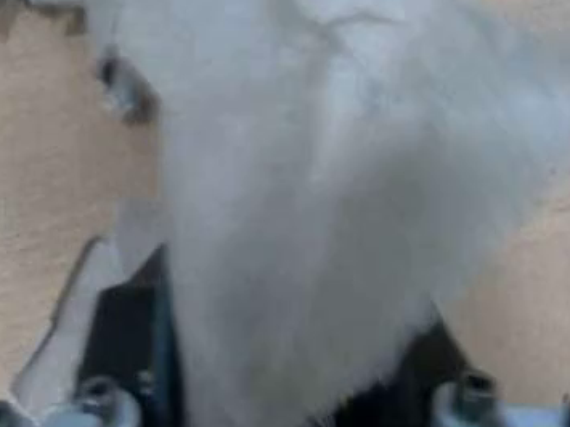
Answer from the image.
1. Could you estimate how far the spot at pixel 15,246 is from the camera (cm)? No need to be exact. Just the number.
15
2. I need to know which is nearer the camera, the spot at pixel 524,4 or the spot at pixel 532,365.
spot at pixel 532,365
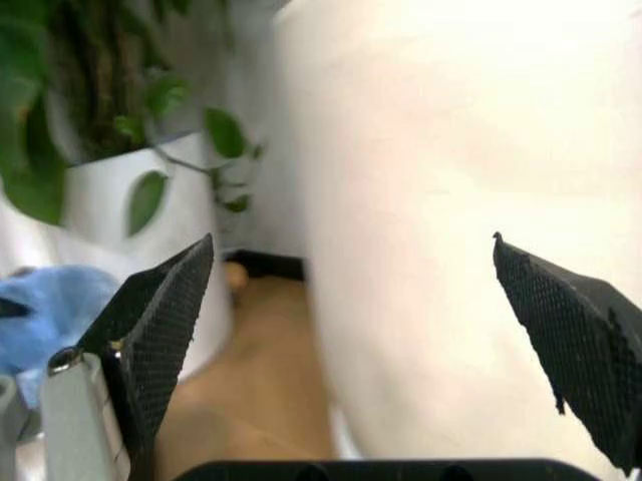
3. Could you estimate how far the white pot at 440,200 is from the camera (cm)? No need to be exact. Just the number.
24
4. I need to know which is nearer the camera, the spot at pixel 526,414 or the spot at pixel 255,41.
spot at pixel 526,414
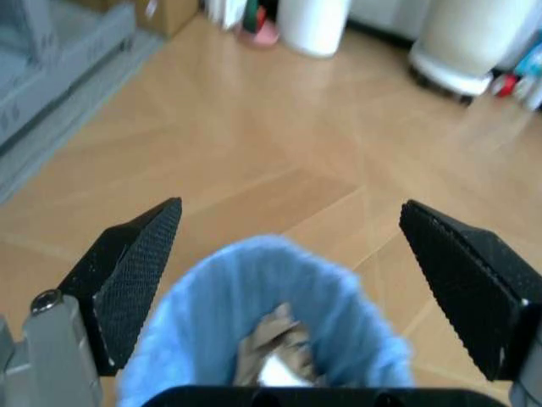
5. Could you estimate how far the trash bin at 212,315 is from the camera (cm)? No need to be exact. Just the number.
31
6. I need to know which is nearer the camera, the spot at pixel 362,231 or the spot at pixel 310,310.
spot at pixel 310,310
